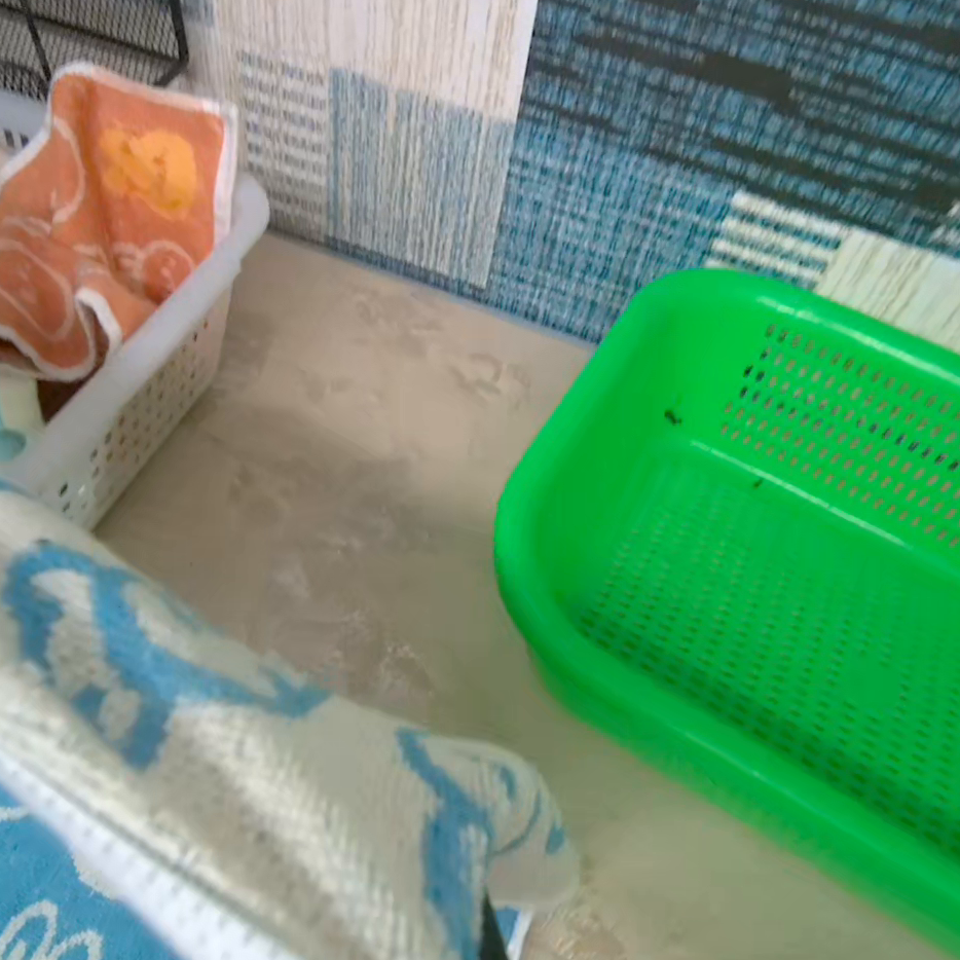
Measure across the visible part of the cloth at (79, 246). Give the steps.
Real size: about 15.3 cm
Edges: (41, 376), (128, 80)
Size in pixels = sqrt((128 - 41)^2 + (376 - 80)^2) = 309 px
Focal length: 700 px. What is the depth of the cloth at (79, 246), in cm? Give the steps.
Distance = focal length * real size / size in pixels = 700 * 15.3 / 309 = 34.7 cm
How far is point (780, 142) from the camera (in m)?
0.393
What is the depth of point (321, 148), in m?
0.492
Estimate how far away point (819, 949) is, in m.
0.288
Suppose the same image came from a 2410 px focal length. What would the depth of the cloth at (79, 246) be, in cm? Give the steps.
Distance = focal length * real size / size in pixels = 2410 * 15.3 / 309 = 119.3 cm
